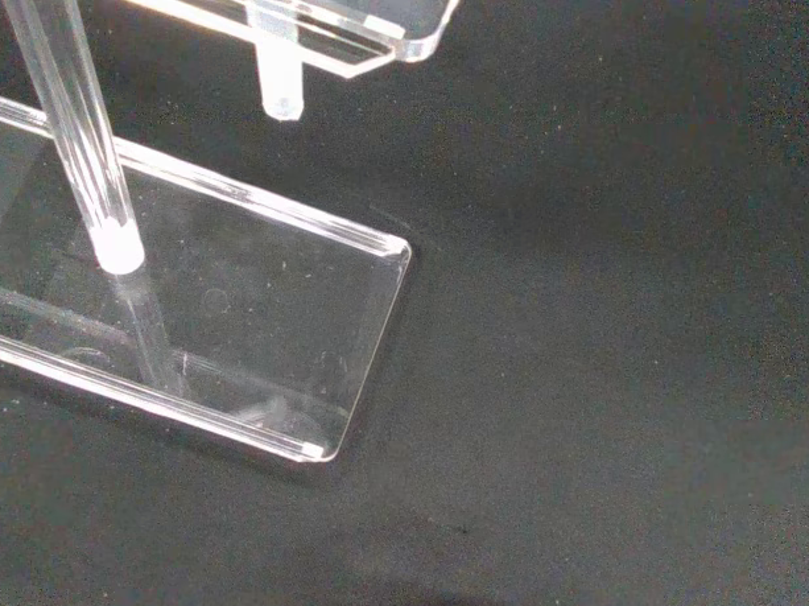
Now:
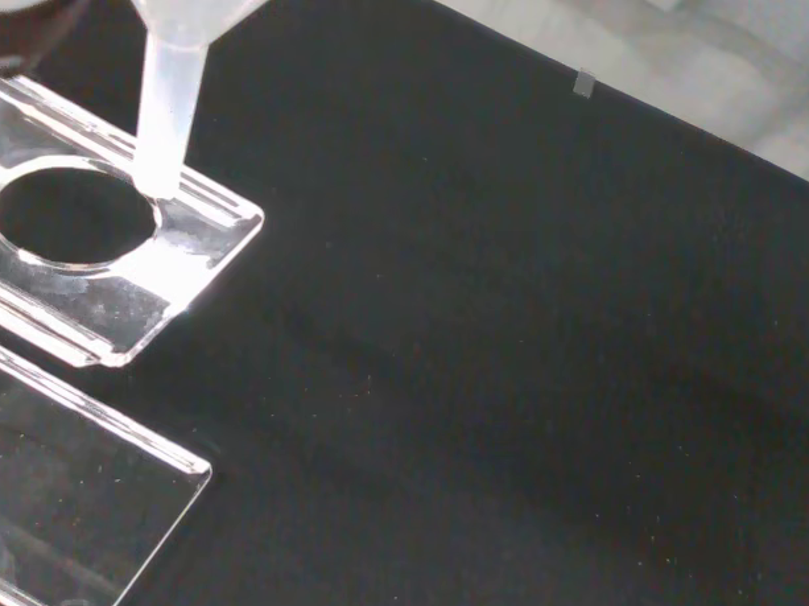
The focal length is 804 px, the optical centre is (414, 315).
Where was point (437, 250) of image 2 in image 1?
out of view
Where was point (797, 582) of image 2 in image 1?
out of view
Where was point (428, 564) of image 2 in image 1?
[683, 316]
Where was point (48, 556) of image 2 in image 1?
[257, 373]
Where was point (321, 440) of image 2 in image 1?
[521, 193]
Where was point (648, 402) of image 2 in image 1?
out of view
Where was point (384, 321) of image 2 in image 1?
[555, 36]
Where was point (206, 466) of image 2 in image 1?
[402, 245]
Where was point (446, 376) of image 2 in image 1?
[647, 92]
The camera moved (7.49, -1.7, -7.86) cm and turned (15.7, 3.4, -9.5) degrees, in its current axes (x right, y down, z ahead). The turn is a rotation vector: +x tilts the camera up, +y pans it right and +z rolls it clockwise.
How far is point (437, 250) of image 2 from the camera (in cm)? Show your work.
In image 1: out of view, so can't triangulate
Depth ~ 55.4 cm
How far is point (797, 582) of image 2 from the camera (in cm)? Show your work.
In image 1: out of view, so can't triangulate
Depth ~ 46.7 cm
